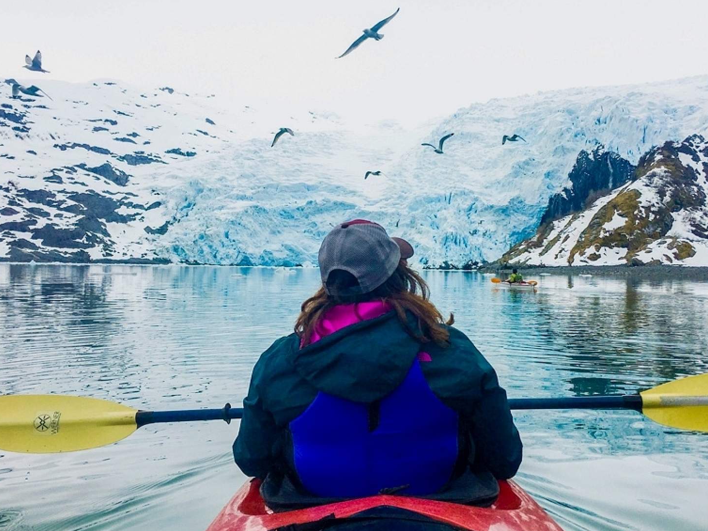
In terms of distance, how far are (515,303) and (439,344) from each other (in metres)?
24.6

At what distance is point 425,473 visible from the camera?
90.6 inches

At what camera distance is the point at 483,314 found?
21.2 m

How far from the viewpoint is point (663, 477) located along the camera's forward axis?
5.21 m

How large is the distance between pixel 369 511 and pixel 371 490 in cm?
30

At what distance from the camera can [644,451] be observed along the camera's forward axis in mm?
5941

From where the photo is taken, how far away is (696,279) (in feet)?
180

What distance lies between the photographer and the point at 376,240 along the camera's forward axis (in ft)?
7.78

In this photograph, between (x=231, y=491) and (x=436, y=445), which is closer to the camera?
(x=436, y=445)

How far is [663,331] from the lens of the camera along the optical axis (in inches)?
619

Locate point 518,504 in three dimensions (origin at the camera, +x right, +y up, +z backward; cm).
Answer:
(70, -101, -268)

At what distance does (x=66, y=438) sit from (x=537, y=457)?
13.0 feet

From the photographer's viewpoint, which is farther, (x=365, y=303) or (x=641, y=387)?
(x=641, y=387)

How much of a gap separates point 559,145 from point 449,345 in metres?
79.3

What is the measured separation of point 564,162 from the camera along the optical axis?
7521 cm

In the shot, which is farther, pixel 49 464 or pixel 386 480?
pixel 49 464

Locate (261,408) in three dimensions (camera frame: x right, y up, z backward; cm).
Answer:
(-35, -54, -240)

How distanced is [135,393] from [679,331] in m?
13.1

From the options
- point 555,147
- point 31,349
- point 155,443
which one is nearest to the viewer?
point 155,443

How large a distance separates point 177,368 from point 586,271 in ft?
216

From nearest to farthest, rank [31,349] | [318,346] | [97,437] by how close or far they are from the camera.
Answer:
[318,346] → [97,437] → [31,349]

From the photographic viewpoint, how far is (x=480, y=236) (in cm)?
7658

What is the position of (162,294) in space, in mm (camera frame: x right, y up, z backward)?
(-9081, -1369, -30274)
